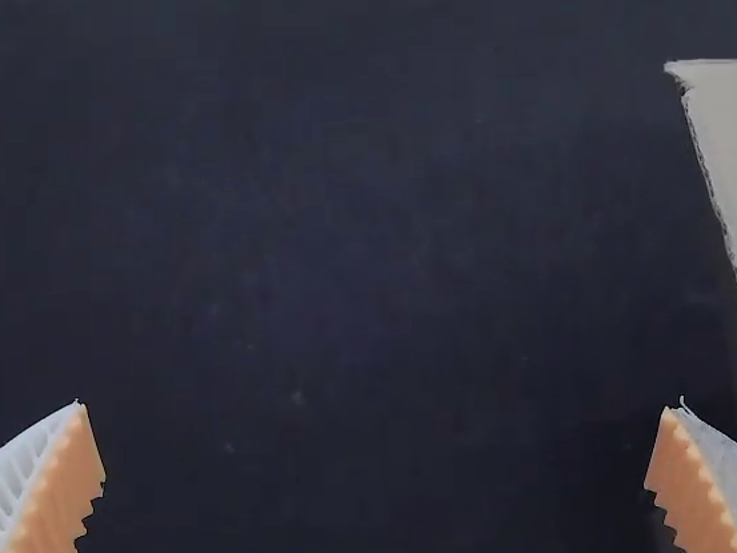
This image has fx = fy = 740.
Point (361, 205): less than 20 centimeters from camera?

No.

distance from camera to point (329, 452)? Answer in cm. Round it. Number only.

29

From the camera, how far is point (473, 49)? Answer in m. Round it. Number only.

0.38

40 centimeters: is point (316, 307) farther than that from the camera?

No.

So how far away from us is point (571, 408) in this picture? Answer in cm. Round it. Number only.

29

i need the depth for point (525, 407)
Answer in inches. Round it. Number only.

11

